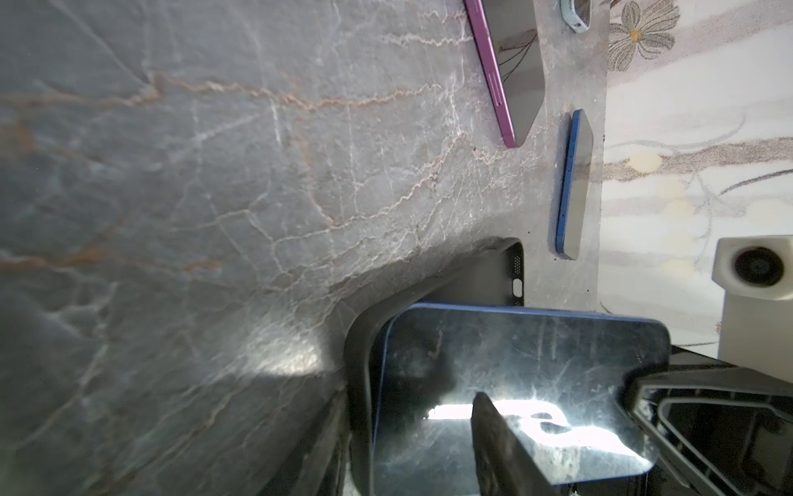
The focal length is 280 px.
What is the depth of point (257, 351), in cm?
7.6
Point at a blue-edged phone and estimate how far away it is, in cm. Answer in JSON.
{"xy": [582, 138], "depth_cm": 30.1}
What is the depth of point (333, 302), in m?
0.094
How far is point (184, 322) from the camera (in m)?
0.064
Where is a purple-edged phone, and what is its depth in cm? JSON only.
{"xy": [502, 19], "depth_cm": 15.1}
